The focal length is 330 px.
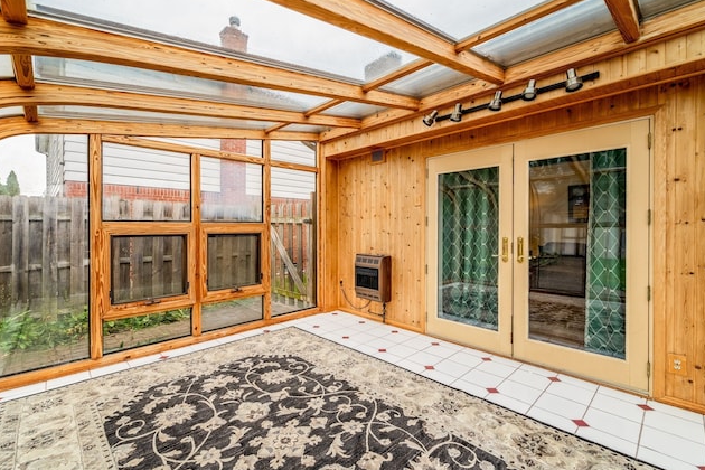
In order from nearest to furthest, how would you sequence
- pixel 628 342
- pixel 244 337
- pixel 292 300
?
pixel 628 342, pixel 244 337, pixel 292 300

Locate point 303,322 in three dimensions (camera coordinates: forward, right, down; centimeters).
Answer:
(468, -69, 125)

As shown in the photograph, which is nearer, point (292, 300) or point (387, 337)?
point (387, 337)

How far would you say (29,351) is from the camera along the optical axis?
301cm

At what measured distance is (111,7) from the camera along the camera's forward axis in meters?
1.63

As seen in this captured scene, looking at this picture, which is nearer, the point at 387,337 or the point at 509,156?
the point at 509,156

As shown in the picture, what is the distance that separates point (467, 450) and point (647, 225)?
7.52 feet

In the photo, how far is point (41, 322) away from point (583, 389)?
4873 mm

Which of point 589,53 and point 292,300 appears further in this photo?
point 292,300

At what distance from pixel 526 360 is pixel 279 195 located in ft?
11.9

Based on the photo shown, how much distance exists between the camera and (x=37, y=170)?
2.96m

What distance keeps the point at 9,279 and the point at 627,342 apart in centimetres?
536

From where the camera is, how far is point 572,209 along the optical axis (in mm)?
3088

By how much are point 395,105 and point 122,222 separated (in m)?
3.02

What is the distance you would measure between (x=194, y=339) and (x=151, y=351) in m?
0.44

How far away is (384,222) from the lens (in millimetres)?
4755

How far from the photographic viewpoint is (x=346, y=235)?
5324 millimetres

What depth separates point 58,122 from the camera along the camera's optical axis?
3000mm

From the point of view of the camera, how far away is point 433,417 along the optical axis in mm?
2363

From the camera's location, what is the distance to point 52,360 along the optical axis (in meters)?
3.07

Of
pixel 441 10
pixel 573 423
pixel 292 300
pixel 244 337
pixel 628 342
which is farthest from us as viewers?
pixel 292 300

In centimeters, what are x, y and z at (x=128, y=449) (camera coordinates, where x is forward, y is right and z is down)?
(203, -138, 132)

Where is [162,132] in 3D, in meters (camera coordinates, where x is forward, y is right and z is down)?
(3.58, -2.06, -1.11)
